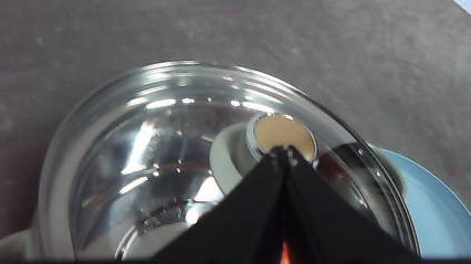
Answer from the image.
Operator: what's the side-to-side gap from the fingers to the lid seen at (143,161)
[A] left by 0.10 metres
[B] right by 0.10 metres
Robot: A
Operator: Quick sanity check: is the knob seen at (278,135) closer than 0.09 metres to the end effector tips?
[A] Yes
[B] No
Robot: B
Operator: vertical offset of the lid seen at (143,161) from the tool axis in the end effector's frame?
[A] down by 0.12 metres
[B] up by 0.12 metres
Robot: A
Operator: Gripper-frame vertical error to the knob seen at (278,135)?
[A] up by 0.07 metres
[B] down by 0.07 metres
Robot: B
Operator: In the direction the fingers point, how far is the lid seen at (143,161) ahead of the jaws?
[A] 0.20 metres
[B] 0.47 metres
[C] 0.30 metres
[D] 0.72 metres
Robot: A
